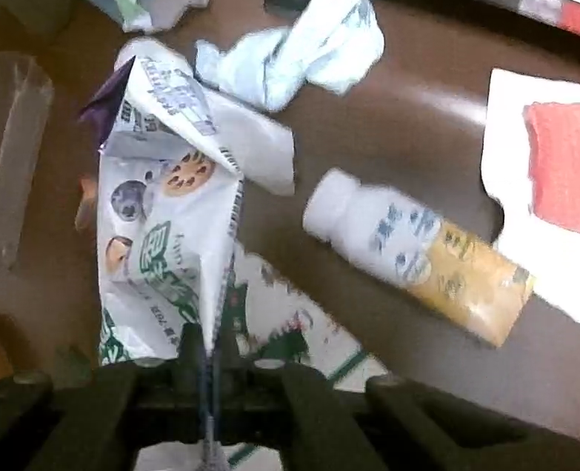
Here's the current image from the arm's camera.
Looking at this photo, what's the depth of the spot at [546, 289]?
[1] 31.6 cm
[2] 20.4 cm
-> [1]
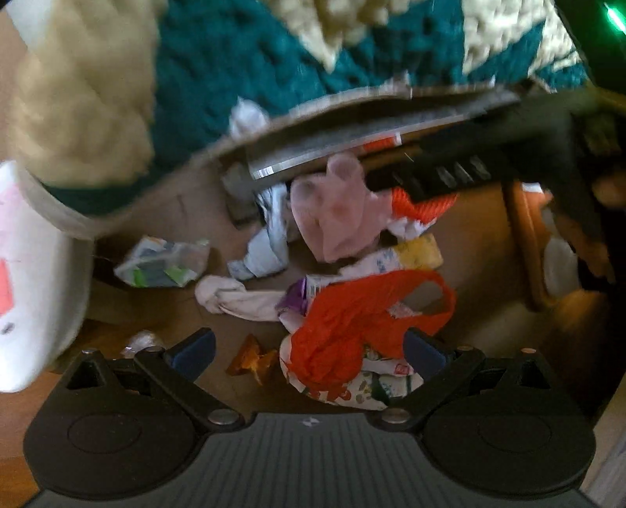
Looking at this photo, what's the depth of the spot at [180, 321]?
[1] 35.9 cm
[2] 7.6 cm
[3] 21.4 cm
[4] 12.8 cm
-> [1]
